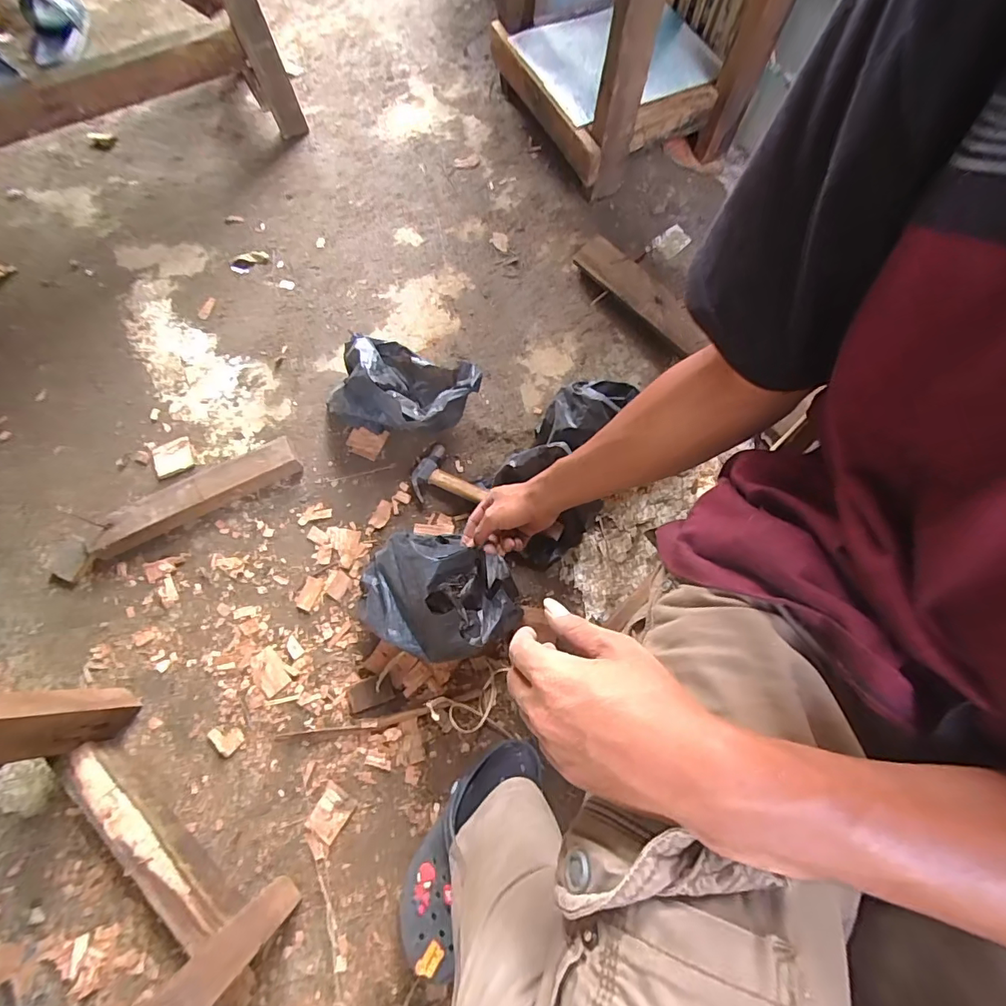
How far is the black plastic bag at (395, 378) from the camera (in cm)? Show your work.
Opposite edges: (343, 355), (477, 392)
True size ≈ 21.9 cm
Apparent size = √((477 − 343)² + (392 − 355)²) = 139 px
Focal length ≈ 470 px
Depth = focal length × true size ÷ apparent size = 470 × 21.9 ÷ 139 = 74.1 cm
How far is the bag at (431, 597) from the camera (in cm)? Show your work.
Opposite edges: (358, 610), (523, 610)
True size ≈ 21.7 cm
Apparent size = 523 − 358 = 165 px
Depth = focal length × true size ÷ apparent size = 470 × 21.7 ÷ 165 = 61.8 cm
